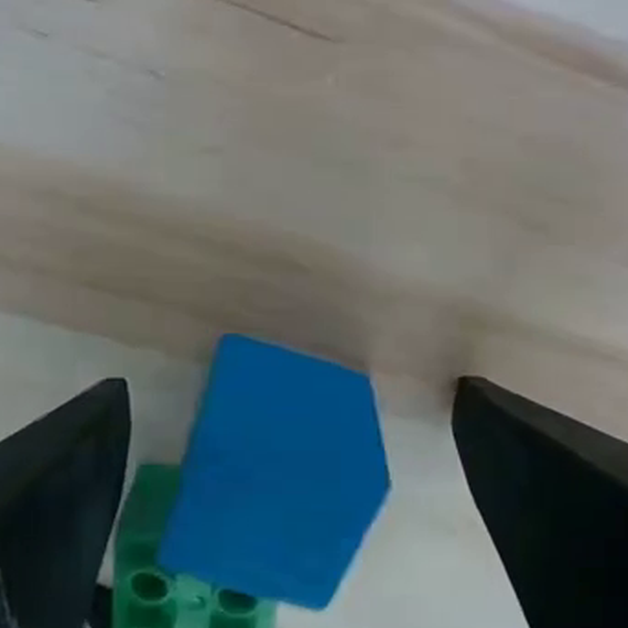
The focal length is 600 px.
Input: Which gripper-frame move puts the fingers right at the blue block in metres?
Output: 0.005 m left; 0.001 m down; 0.016 m back
